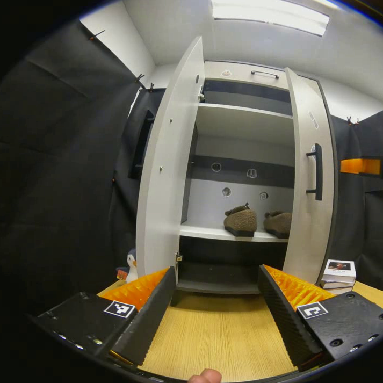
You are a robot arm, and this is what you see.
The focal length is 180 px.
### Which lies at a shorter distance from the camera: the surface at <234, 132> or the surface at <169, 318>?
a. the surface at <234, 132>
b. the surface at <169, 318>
b. the surface at <169, 318>

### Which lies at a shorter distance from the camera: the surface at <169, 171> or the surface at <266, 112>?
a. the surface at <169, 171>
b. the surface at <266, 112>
a. the surface at <169, 171>

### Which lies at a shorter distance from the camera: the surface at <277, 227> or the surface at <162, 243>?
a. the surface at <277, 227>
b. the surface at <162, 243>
b. the surface at <162, 243>

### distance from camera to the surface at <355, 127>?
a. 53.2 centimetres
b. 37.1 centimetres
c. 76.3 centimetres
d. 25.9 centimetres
c. 76.3 centimetres

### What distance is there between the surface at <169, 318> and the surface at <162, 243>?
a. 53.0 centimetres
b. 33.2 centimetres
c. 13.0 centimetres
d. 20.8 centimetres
b. 33.2 centimetres

